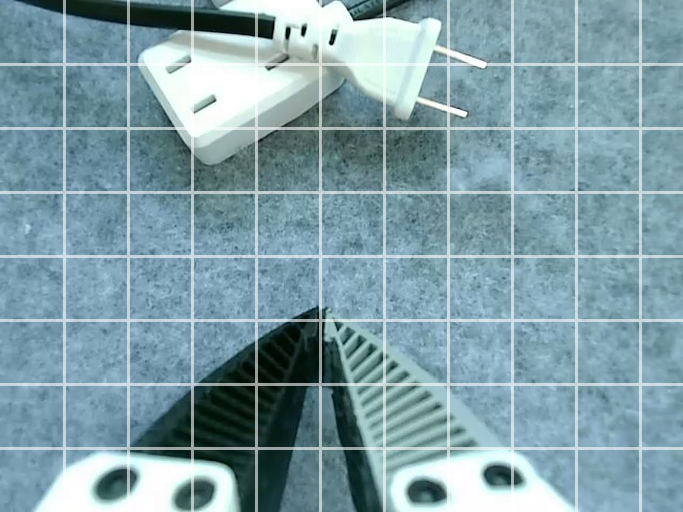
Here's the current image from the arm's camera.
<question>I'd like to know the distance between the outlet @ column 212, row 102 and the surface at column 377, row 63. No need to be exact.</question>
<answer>Measured point to point, the outlet @ column 212, row 102 and the surface at column 377, row 63 are 42 millimetres apart.</answer>
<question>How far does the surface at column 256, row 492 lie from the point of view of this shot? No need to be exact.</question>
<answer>The depth of the surface at column 256, row 492 is 80 millimetres.</answer>
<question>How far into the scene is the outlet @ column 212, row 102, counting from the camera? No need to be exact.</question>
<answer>The outlet @ column 212, row 102 appears at a camera distance of 123 millimetres.</answer>
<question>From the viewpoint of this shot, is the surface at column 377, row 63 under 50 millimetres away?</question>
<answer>no</answer>
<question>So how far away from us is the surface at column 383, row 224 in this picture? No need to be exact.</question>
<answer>The z-distance from the camera to the surface at column 383, row 224 is 133 millimetres.</answer>
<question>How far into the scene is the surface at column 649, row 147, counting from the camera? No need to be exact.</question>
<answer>The distance from the camera to the surface at column 649, row 147 is 131 millimetres.</answer>
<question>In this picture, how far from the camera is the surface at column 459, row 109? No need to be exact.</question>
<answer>The surface at column 459, row 109 appears at a camera distance of 133 millimetres.</answer>
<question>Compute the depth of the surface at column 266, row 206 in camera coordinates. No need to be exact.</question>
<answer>The surface at column 266, row 206 is at a depth of 133 millimetres.</answer>
